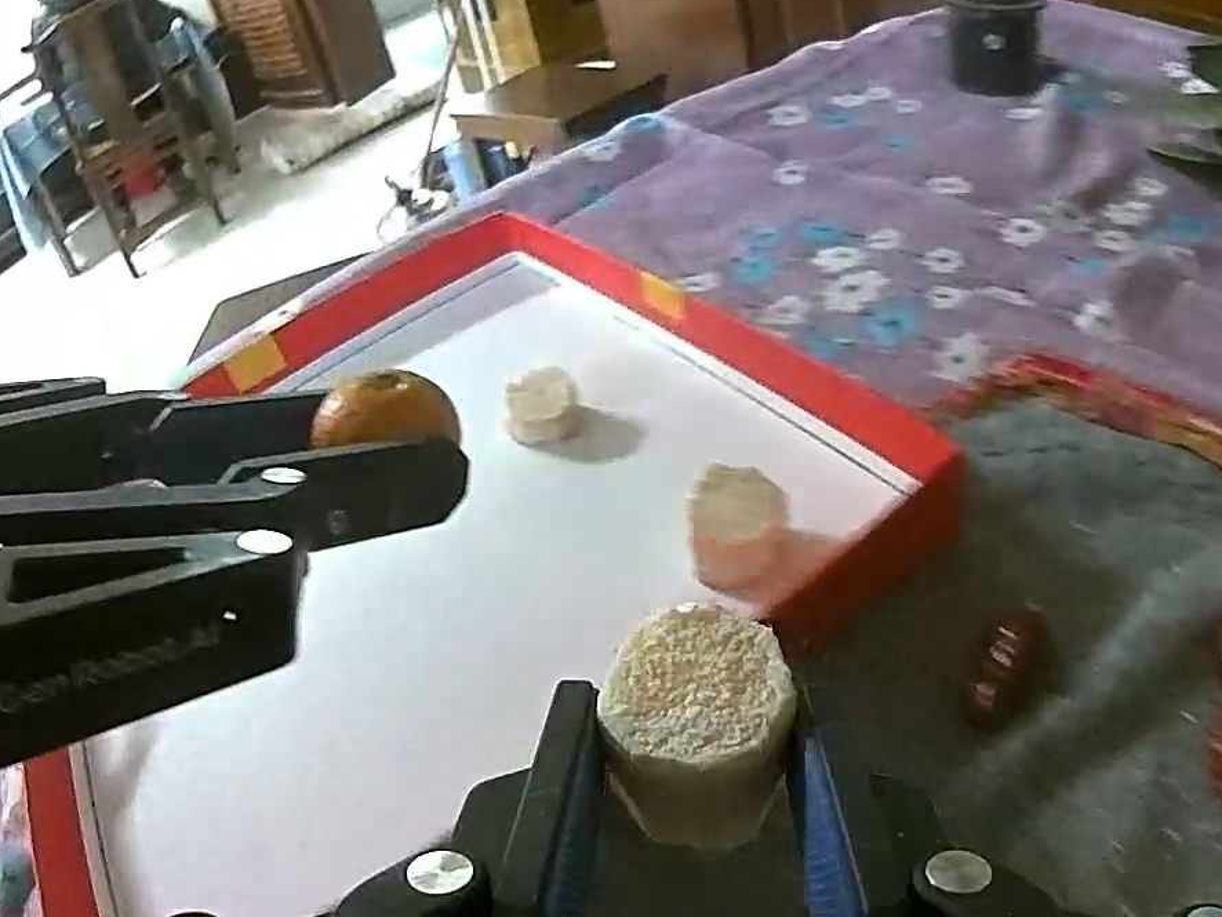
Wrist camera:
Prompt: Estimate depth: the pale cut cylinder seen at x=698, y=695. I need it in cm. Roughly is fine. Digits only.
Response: 11

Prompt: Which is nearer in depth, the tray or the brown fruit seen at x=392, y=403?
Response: brown fruit

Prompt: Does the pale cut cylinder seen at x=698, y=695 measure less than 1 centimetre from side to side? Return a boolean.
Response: False

